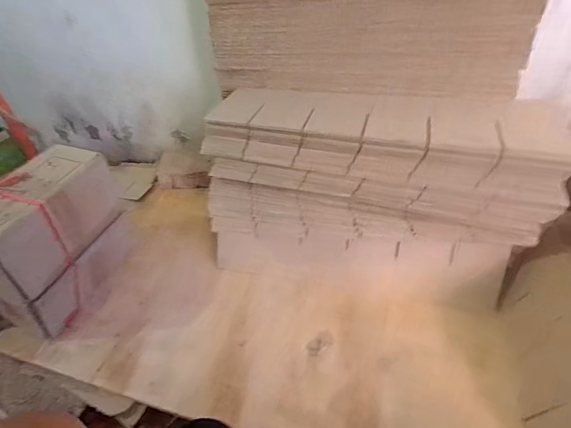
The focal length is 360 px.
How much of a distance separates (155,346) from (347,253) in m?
0.426

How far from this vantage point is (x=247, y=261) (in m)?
0.776

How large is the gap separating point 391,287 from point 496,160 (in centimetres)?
30.7

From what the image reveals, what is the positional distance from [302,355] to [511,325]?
0.356 metres

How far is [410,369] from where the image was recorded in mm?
650

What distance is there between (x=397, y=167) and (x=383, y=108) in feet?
0.394

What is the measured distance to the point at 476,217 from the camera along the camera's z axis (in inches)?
24.24

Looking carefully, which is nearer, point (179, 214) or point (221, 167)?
point (221, 167)

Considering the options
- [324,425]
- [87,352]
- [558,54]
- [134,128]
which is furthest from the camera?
[134,128]

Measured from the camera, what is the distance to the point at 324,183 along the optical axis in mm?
663

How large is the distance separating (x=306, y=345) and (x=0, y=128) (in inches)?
45.34

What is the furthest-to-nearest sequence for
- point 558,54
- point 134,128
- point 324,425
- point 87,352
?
point 134,128 > point 558,54 > point 87,352 > point 324,425

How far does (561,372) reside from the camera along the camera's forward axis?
0.571 metres

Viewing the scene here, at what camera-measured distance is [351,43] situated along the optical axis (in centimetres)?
68.7

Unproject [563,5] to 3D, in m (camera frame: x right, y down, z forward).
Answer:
(0.524, -0.396, 0.744)

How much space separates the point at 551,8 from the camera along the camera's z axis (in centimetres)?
75.0

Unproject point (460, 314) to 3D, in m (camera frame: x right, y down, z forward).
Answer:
(0.318, 0.185, 0.699)

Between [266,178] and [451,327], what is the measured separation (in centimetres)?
43.8

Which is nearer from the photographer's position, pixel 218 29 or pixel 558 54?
pixel 218 29

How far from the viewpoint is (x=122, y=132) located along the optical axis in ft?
3.741

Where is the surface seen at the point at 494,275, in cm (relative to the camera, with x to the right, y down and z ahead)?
(37.0, 11.1, 68.8)

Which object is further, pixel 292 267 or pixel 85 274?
pixel 292 267

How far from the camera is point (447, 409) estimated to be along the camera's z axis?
59.8 centimetres
